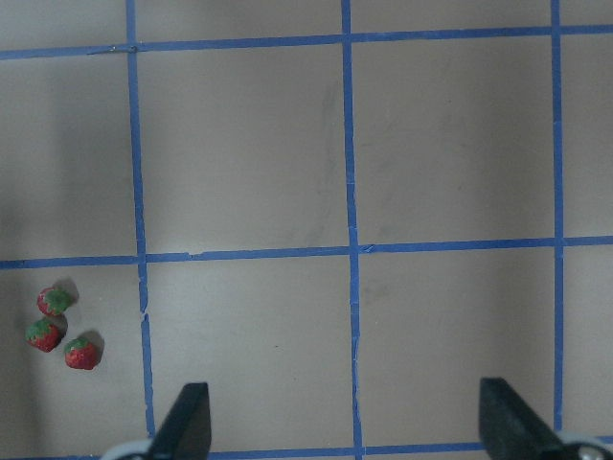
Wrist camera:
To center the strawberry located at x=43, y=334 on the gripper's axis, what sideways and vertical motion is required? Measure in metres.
0.305 metres to the left, 0.089 metres down.
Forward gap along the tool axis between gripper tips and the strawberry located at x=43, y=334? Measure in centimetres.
Approximately 31.5 centimetres.
